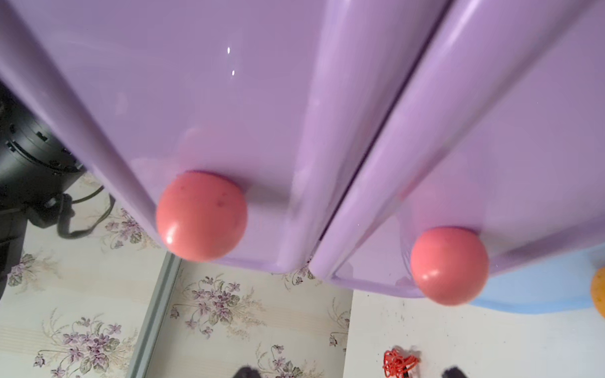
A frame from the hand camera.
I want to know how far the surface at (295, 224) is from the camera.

116 mm

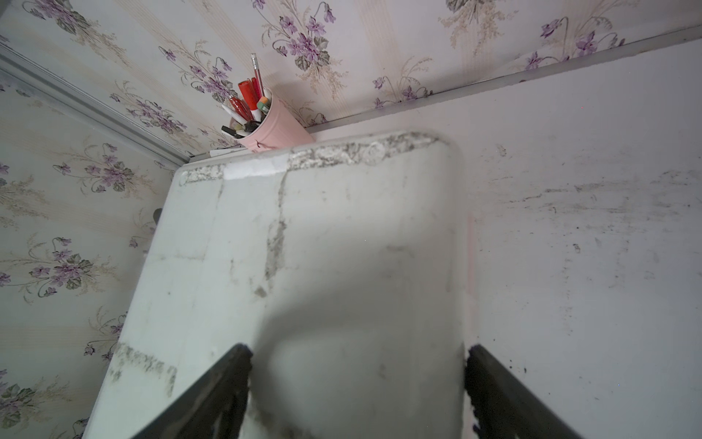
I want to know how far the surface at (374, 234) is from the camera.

89 mm

